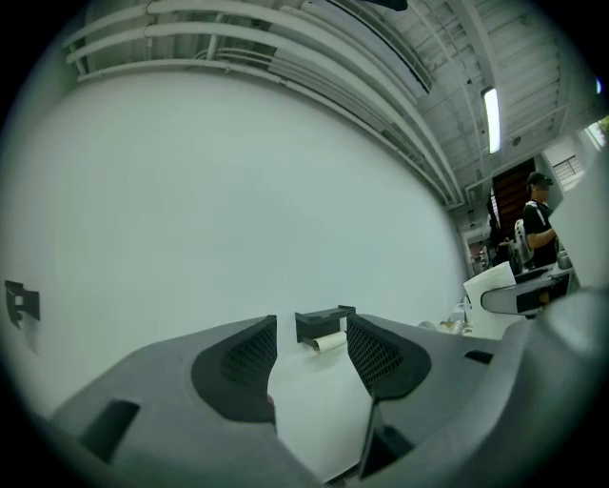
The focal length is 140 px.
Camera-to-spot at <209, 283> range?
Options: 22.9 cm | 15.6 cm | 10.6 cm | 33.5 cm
33.5 cm
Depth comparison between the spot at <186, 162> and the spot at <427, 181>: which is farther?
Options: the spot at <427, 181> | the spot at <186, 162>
the spot at <427, 181>
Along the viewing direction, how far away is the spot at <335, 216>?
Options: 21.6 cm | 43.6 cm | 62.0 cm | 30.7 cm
62.0 cm
